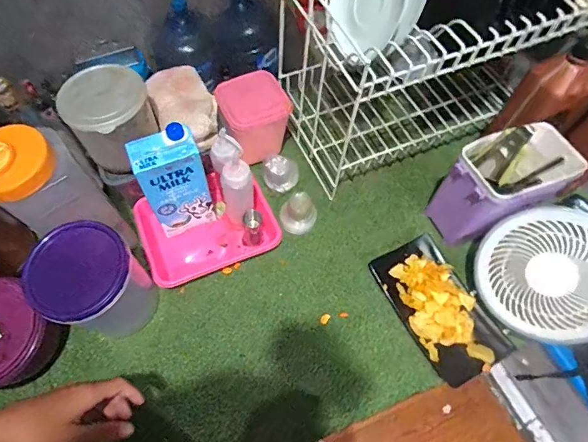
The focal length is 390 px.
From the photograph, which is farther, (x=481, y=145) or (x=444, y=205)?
(x=444, y=205)

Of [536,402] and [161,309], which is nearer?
[161,309]

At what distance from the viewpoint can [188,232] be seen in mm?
688

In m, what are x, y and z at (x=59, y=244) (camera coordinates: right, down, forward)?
(-0.310, 0.031, 0.497)

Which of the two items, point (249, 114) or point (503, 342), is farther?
point (249, 114)

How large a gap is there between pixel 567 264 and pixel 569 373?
87.0 centimetres

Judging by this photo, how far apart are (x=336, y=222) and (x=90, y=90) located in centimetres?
45.3

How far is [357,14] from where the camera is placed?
1.885 feet

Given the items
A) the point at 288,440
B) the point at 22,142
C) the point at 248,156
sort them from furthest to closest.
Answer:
the point at 248,156, the point at 288,440, the point at 22,142

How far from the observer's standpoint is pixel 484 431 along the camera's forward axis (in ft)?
4.12

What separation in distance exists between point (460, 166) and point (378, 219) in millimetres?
187

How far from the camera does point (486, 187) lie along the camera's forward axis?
0.57 m

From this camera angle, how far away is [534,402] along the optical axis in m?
1.56

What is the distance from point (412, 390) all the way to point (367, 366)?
70 mm

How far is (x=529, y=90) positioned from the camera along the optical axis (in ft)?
2.16

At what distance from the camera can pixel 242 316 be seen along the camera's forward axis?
63.3 cm

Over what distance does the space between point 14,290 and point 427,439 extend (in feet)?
4.04

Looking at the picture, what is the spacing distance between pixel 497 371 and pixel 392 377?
131.9 cm

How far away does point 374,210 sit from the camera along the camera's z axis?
0.74m

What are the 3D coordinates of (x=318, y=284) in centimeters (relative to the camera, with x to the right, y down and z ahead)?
(3.8, 10.6, 66.6)

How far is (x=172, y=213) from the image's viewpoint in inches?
24.70

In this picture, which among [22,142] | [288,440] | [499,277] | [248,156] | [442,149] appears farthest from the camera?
[442,149]

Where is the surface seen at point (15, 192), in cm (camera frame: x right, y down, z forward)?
(-31.6, -3.2, 42.2)
